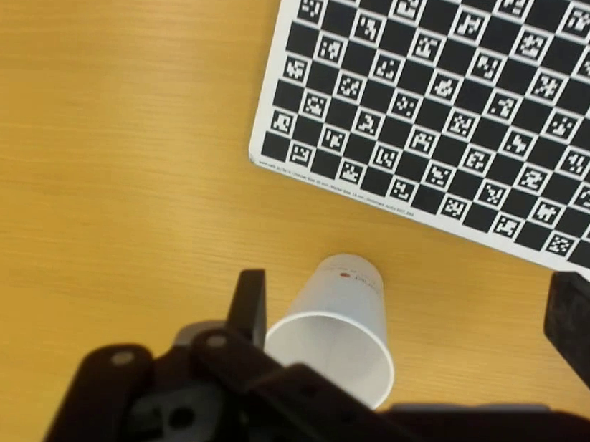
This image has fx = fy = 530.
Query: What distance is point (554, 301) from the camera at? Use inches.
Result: Roughly 6.1 inches.
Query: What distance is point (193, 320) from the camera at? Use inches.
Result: Roughly 19.6 inches.
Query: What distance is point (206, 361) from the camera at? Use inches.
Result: Roughly 4.3 inches.
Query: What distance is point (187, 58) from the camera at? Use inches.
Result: Roughly 15.6 inches.
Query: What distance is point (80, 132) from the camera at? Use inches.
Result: Roughly 17.5 inches.
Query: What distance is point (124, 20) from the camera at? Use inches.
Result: Roughly 15.6 inches.
